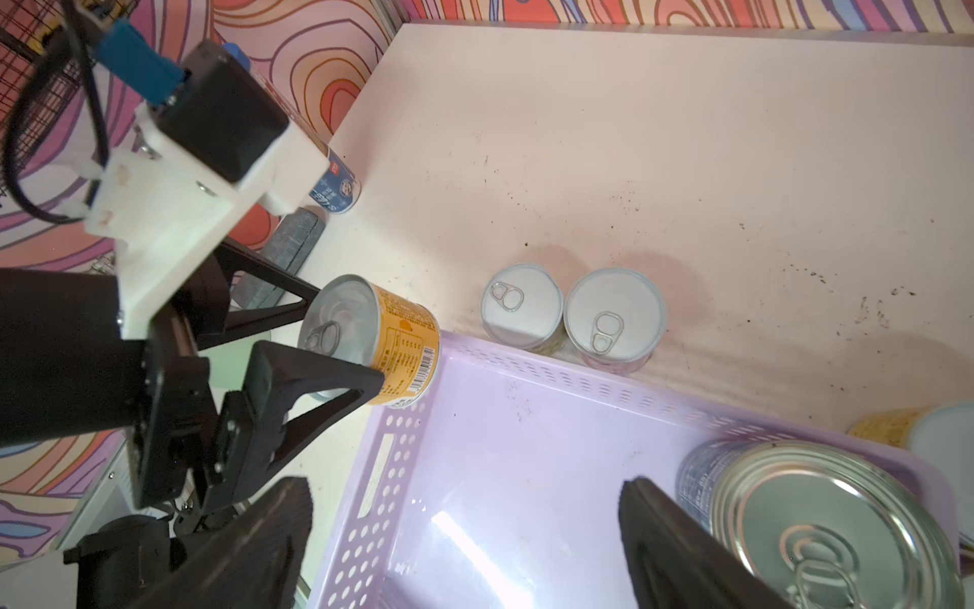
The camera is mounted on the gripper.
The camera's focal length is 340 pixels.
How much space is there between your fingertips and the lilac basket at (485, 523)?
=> Something like 10.1in.
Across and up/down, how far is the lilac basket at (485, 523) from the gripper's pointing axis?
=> Move the gripper 0.4in to the right and 8.7in down.
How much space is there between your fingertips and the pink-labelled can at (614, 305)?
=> Something like 8.7in.
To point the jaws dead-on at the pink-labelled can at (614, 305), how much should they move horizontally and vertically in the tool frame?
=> It's 4.5in to the right and 1.5in down.
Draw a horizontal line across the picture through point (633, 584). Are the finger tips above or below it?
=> In the picture, the finger tips are above point (633, 584).
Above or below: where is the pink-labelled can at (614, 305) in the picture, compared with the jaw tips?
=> The pink-labelled can at (614, 305) appears above the jaw tips in the picture.
